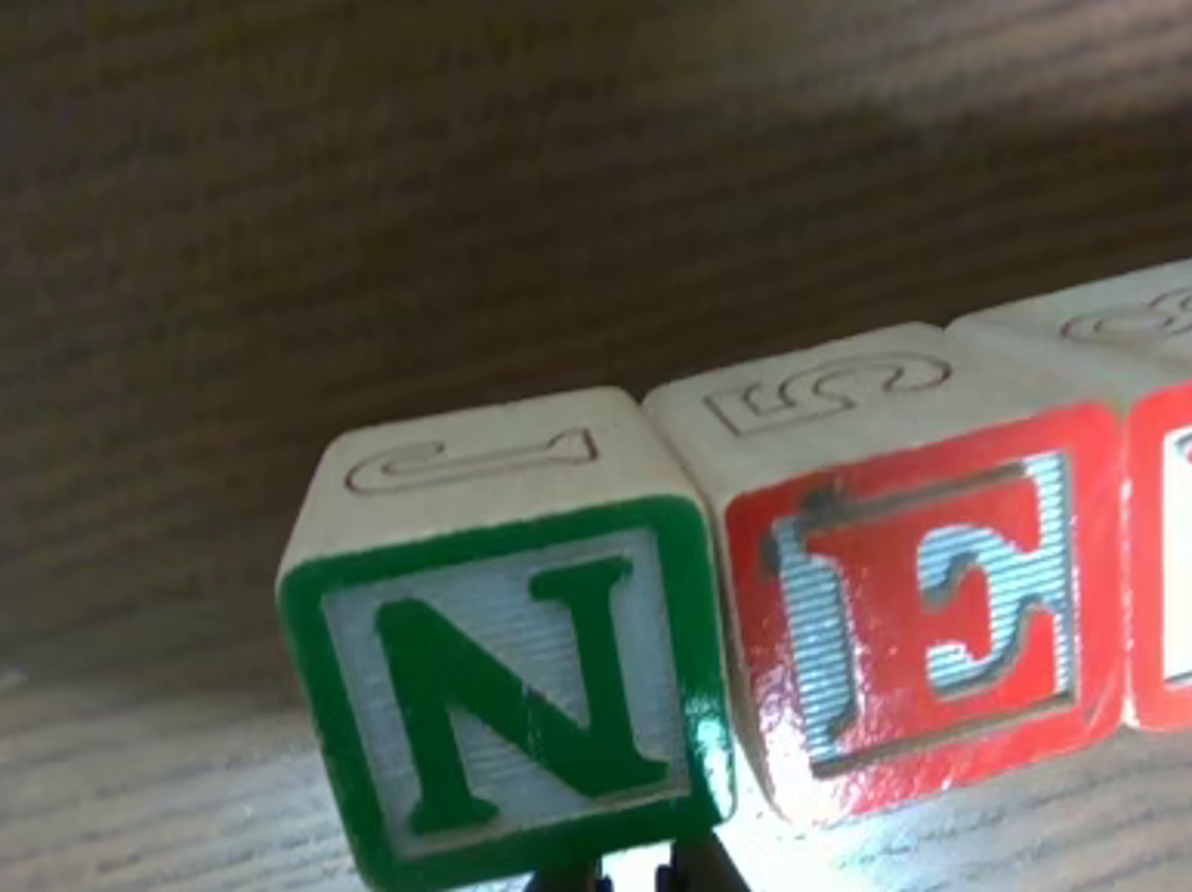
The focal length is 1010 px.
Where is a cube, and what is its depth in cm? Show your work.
Position in the image: (492, 575)
Opposite edges: (302, 680), (713, 593)
Apparent span = √((713 - 302)² + (680 - 593)²) = 420 px
Actual span ≈ 2.8 cm
Distance from the camera = focal length × actual span / apparent span = 1010 × 2.8 / 420 = 6.7 cm
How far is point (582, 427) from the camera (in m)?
0.082
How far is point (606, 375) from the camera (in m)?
0.094
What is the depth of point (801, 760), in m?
0.076
